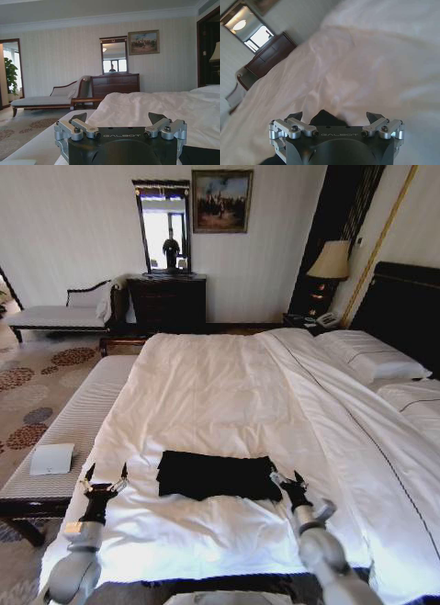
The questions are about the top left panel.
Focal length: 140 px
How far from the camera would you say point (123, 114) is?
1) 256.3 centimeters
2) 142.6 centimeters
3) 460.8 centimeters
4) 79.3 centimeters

4) 79.3 centimeters

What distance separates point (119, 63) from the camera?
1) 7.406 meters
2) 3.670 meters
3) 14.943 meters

2) 3.670 meters

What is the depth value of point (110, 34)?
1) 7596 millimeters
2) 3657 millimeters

2) 3657 millimeters

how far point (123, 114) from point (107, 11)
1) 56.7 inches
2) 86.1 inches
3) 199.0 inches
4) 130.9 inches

4) 130.9 inches

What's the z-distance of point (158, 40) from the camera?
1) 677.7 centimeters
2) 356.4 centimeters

2) 356.4 centimeters

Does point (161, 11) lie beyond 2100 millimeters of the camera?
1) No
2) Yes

2) Yes

